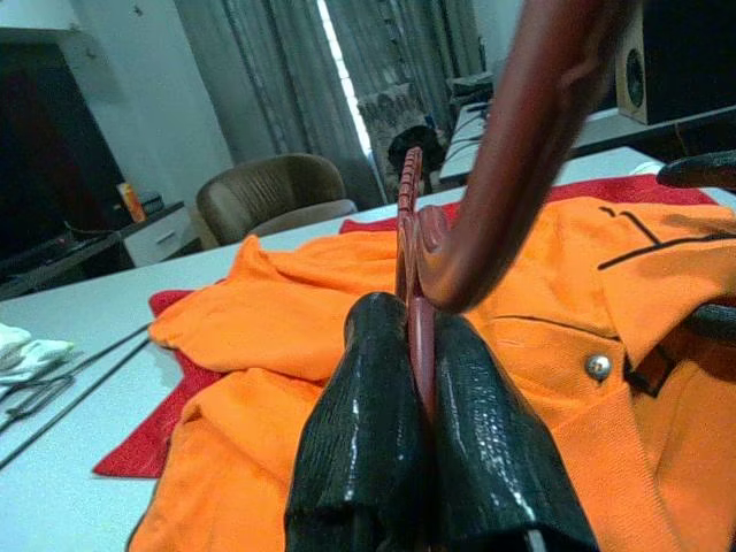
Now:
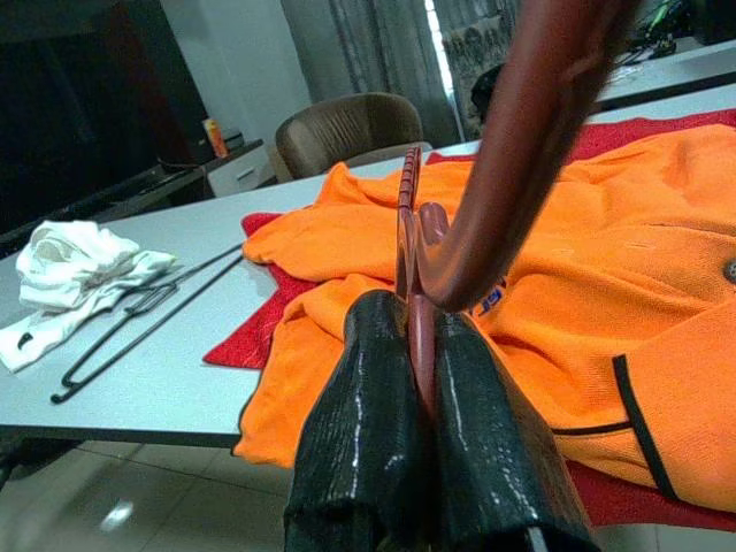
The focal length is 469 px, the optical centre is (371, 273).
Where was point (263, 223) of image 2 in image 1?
[172, 301]
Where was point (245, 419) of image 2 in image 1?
[133, 547]
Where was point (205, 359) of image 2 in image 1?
[95, 469]
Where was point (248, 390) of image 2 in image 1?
[141, 508]
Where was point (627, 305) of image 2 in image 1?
hidden
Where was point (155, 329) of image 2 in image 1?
[43, 433]
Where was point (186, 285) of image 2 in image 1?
[85, 376]
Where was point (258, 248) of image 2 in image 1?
[164, 331]
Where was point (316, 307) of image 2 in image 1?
[216, 406]
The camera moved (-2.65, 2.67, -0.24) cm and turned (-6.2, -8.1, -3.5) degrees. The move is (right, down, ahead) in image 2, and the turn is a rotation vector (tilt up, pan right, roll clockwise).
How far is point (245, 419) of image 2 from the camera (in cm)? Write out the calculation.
In image 1: (133, 547)
Lens distortion: small
Corrected for the turn = (133, 547) rotated by (6.2, 8.1, 3.5) degrees = (208, 458)
Shift in y = 458 − 419 = 39 px
Pixels from centre = 458 − 273 = 185 px
Depth = (focal length × move down − pixels from centre × move ahead) / shift = (469 × 2.67 − 185 × (-0.24)) / 39 = (1252.23 − (-44.4)) / 39 = 1296.63 / 39 = 33.2 cm
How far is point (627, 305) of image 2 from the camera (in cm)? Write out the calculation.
In image 1: hidden, so can't triangulate
Depth ≈ 22.6 cm
